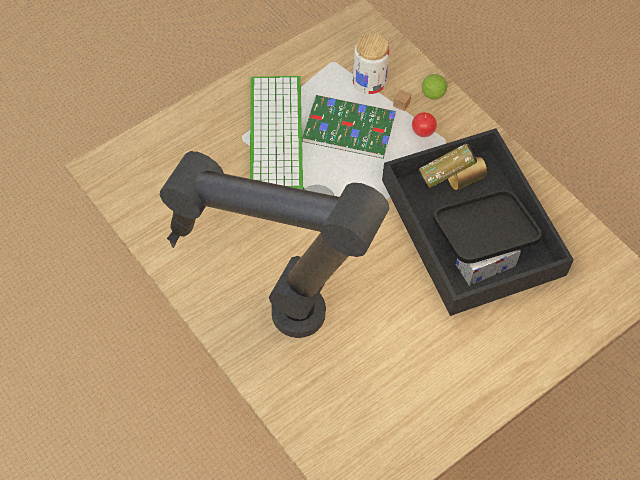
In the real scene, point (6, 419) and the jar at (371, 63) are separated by five feet, point to point.
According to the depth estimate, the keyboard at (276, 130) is eight feet from the camera.
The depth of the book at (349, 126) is eight feet.
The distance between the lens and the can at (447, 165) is eight feet.
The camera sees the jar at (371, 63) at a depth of eight feet.
